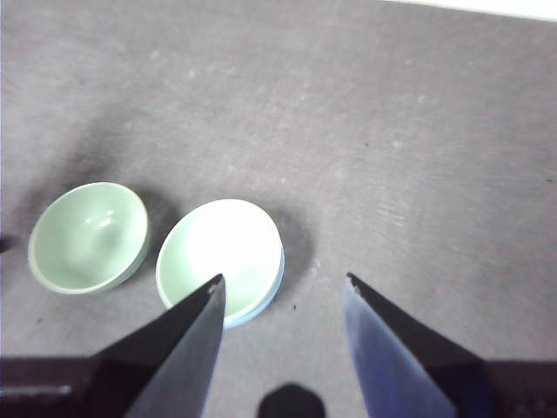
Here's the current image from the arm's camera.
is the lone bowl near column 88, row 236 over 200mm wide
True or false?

False.

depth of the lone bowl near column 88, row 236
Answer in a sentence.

The lone bowl near column 88, row 236 has a depth from the camera of 19.5in.

